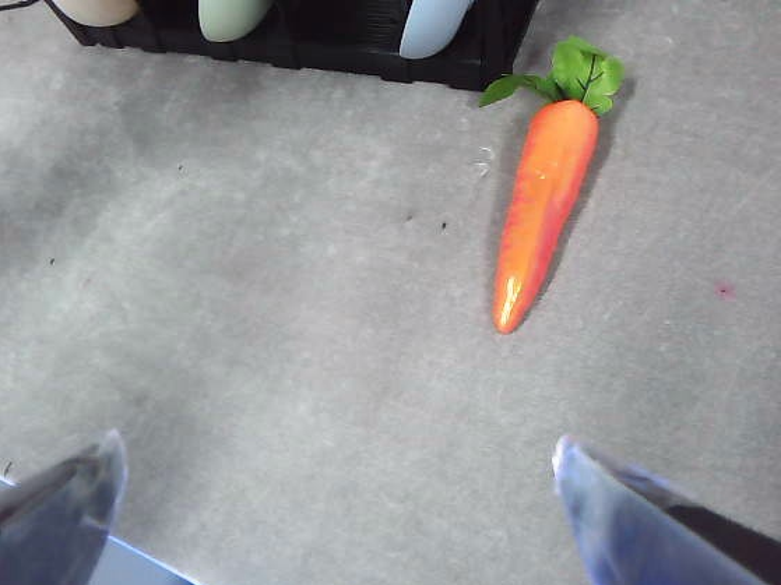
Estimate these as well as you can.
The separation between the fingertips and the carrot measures 33 centimeters.
